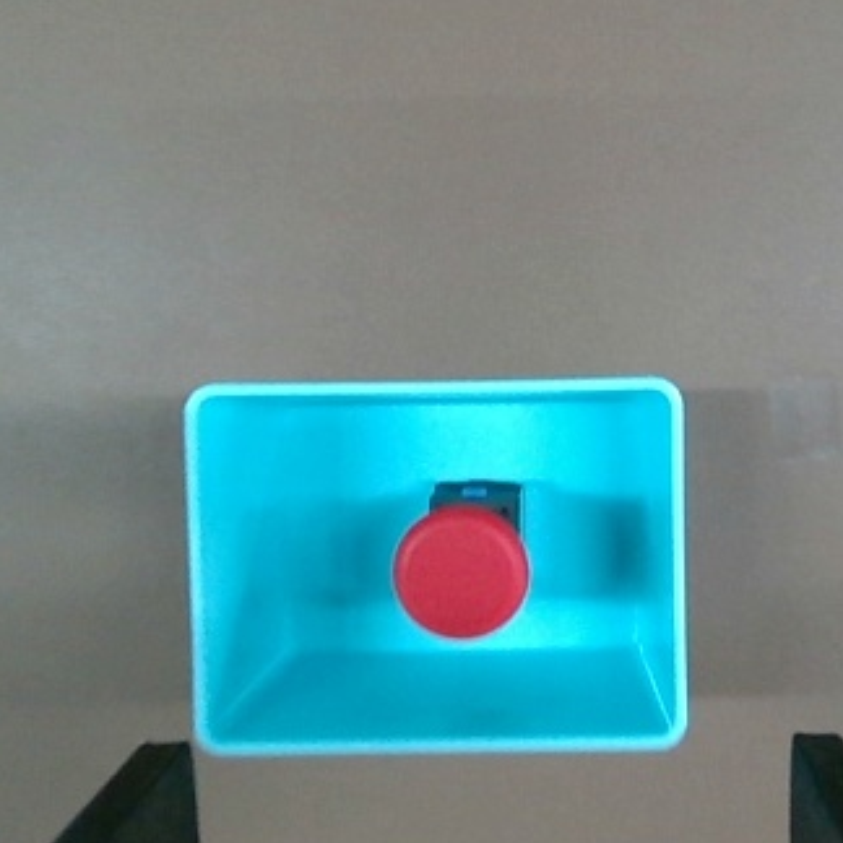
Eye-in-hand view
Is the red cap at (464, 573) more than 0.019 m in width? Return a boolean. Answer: true
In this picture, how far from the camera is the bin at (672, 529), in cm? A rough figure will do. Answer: approx. 29 cm
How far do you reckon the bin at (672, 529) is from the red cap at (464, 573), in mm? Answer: approx. 61 mm
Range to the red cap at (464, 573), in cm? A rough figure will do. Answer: approx. 28 cm
